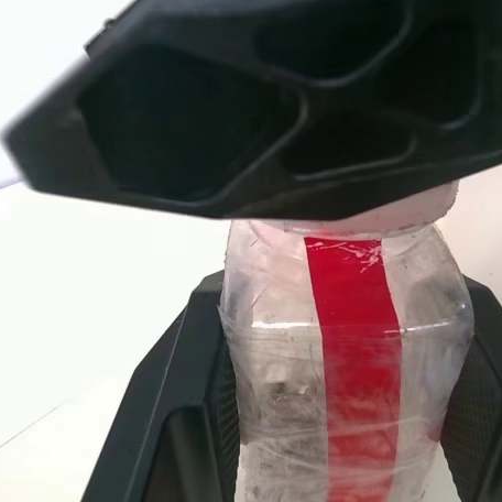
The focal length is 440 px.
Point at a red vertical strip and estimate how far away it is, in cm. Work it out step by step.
Pixel: (357, 317)
Opposite edges: (325, 371), (399, 365)
Apparent span = sqrt((399 - 325)^2 + (371 - 365)^2) = 74 px
Physical span: about 1.1 cm
Distance = focal length * physical span / apparent span = 440 * 1.1 / 74 = 6.5 cm
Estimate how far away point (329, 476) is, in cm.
7.3
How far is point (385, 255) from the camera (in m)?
0.064
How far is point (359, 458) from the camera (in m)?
0.070
